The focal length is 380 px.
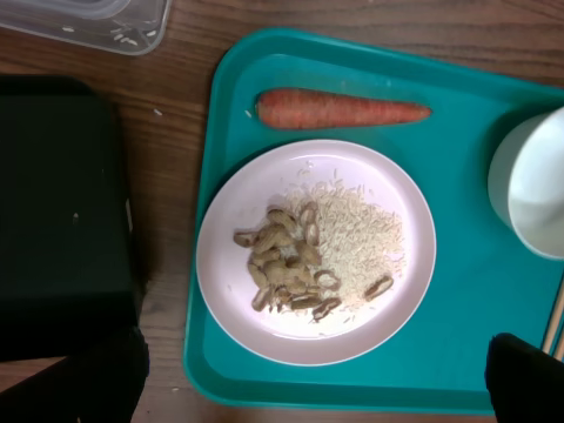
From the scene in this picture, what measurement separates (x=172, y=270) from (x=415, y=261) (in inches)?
7.79

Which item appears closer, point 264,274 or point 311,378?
point 264,274

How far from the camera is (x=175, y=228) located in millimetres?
303

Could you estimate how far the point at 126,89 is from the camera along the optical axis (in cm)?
27.6

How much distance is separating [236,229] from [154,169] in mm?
74

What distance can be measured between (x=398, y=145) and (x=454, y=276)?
0.13m

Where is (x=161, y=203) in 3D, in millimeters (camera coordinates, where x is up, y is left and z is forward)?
(6, 90, 298)

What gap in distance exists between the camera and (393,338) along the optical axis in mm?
340

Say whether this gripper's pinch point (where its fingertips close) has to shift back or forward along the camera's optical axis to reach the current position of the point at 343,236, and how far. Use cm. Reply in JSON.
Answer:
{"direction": "forward", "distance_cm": 19.8}

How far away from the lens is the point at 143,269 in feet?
1.02

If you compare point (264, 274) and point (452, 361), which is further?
point (452, 361)

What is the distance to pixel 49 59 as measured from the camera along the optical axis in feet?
0.88

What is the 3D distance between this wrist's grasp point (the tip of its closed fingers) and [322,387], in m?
0.28

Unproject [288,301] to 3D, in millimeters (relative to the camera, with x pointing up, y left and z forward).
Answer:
(-72, -6, 308)

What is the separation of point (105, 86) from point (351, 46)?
0.568 ft

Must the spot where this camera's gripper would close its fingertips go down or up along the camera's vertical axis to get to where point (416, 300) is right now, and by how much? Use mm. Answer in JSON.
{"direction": "down", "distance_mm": 40}

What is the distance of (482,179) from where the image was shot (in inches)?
12.06

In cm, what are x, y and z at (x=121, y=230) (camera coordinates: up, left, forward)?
(-1.5, 11.9, 29.7)

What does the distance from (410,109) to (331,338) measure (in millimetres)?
199

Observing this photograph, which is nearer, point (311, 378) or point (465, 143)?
point (465, 143)

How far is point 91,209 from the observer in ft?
0.96

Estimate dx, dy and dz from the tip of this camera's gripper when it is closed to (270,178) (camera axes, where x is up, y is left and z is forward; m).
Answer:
(0.059, 0.016, 0.191)

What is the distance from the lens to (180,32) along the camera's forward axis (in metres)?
0.27

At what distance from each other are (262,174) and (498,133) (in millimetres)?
195

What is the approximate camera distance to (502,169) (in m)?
0.28

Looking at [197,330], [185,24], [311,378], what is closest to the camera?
[185,24]

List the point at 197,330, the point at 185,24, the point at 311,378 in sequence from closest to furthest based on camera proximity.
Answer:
1. the point at 185,24
2. the point at 197,330
3. the point at 311,378
